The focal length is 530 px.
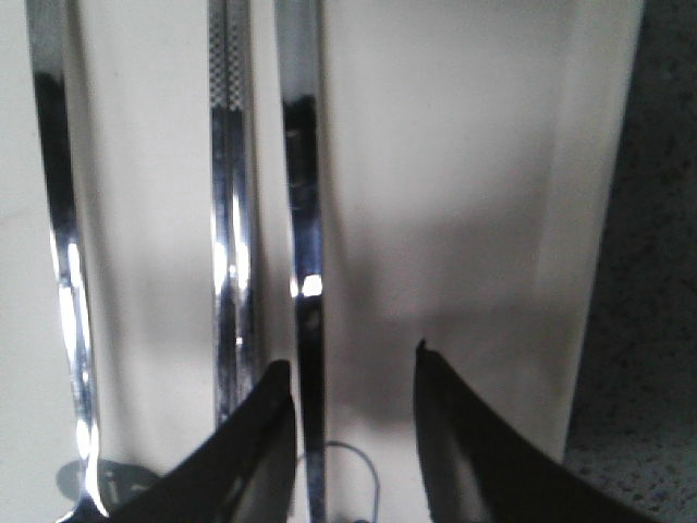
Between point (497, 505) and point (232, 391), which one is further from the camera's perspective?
point (232, 391)

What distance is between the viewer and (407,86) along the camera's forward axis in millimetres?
118

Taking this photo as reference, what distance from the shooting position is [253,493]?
71 mm

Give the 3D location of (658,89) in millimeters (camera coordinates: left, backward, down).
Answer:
(-66, -114, -33)

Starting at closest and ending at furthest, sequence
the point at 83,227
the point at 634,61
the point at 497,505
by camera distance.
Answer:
the point at 497,505
the point at 634,61
the point at 83,227

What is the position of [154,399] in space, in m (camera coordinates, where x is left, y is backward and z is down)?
(0.050, -0.143, 0.040)

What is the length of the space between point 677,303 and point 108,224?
0.445 feet

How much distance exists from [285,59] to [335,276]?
0.167 ft

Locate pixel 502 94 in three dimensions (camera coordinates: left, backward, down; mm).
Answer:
(-34, -116, -33)

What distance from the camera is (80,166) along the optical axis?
0.13 meters

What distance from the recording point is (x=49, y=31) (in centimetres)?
12.3

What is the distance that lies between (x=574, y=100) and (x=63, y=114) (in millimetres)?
115

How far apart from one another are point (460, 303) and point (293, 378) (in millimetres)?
47

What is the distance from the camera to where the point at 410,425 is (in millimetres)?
137

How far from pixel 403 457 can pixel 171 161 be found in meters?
0.09

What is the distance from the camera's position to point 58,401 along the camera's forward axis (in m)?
0.14

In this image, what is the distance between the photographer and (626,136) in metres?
0.12

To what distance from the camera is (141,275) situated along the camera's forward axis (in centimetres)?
13.5

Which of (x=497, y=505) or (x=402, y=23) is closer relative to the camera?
(x=497, y=505)

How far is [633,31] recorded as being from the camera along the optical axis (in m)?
0.11

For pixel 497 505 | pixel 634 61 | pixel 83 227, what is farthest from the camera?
pixel 83 227

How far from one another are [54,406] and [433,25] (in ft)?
0.45

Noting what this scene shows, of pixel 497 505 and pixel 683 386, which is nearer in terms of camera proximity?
pixel 497 505
